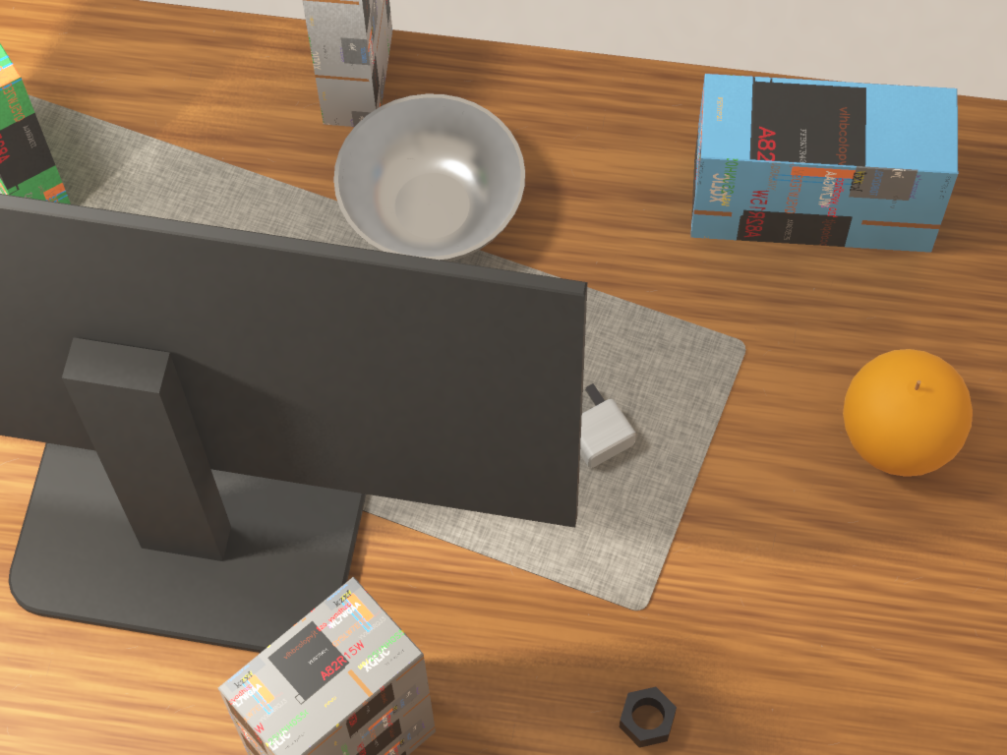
[INFO] the nut at 652,700 distance from lens: 1.42 metres
[INFO] d(the box at 824,162, the nut at 652,700): 0.37 metres
[INFO] depth margin the point at 875,278 over the monitor at 263,399: 0.29 metres
[INFO] the charger at 604,430 to the monitor at 263,399 dist: 0.30 metres
[INFO] the charger at 604,430 range from camera: 1.49 metres
